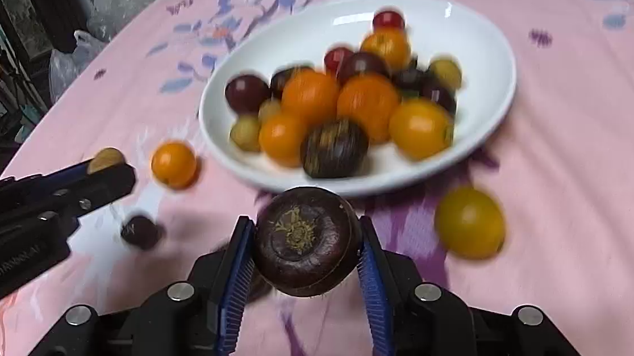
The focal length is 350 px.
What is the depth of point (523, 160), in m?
0.20
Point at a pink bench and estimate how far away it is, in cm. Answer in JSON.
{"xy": [588, 104], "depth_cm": 20.6}
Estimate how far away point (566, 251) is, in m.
0.14
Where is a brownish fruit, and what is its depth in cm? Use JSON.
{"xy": [108, 158], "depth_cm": 17.1}
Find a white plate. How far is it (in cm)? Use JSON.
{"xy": [480, 47], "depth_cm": 26.3}
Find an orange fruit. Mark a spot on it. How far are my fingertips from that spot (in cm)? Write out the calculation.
Where the fingertips would meet: pixel (308, 234), depth ≈ 12.9 cm
Orange fruit: pixel (174, 164), depth ≈ 25.7 cm
Ahead = object depth - fingertip depth = 25.7 - 12.9 = 12.8 cm
Right of the fingertips ≈ -10.2 cm
Down from the fingertips ≈ -1.6 cm
Distance = √(ahead² + right² + down²) = √(12.8² + (-10.2)² + (-1.6)²) = 16.4 cm
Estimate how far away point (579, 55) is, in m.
0.24
